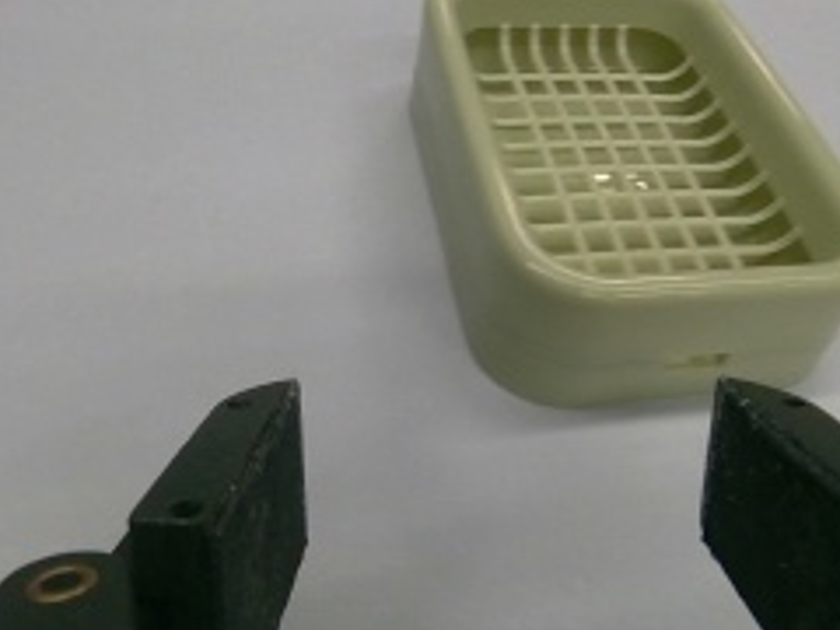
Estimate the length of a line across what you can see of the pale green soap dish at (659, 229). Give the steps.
Real span: about 9.0 cm
Edge pixels: (436, 198), (830, 156)
Span in the image = sqrt((830 - 436)^2 + (198 - 156)^2) = 396 px
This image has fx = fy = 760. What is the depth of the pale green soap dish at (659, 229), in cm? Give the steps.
Distance = focal length * real span / span in the image = 760 * 9.0 / 396 = 17.3 cm
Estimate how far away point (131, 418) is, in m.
0.153
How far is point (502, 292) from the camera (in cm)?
15.2
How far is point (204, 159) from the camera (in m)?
0.199
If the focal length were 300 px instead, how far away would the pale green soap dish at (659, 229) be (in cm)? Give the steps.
Distance = focal length * real span / span in the image = 300 * 9.0 / 396 = 6.8 cm
